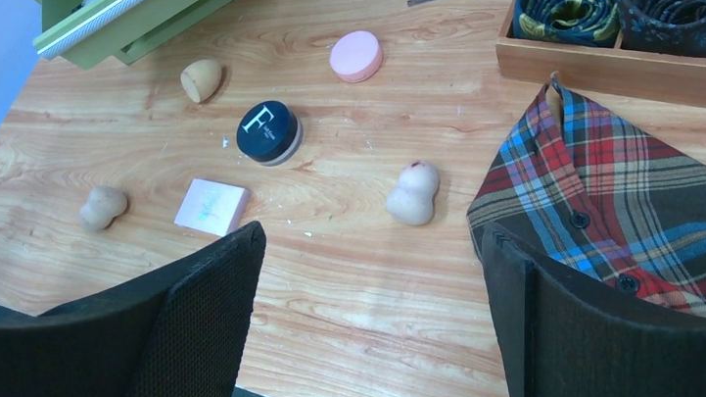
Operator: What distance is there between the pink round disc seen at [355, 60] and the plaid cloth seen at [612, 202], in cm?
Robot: Approx. 26.9 cm
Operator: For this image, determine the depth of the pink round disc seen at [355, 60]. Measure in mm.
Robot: Approx. 427 mm
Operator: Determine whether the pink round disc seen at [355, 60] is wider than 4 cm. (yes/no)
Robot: Yes
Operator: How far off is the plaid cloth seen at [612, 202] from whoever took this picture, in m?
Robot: Approx. 0.301 m
